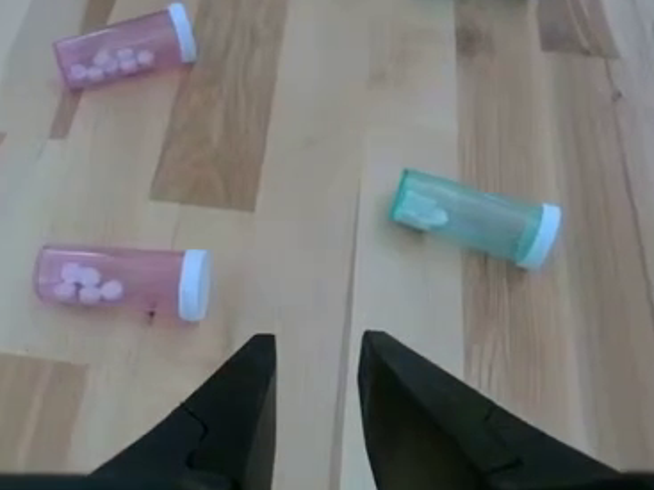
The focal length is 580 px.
[request] Tell me which of the surface at 127,380 and the surface at 56,129 sits nearer to the lens.
[reply] the surface at 127,380
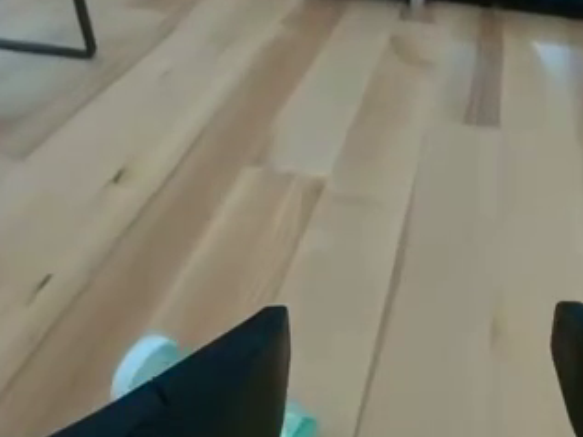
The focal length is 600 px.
[request] Tell me which of the surface at 78,145 and the surface at 80,257 sits nearer to the lens.
[reply] the surface at 80,257
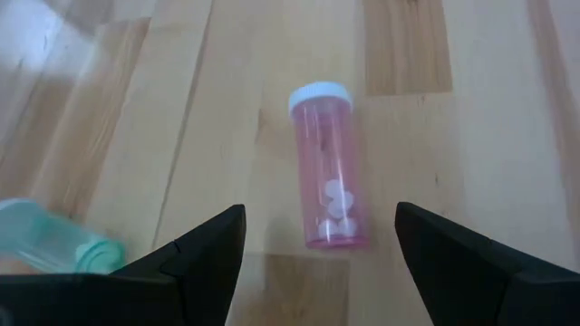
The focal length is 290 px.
[request] Tell me which of the surface at 563,148 and the surface at 14,194 sits nearer to the lens.
[reply] the surface at 563,148
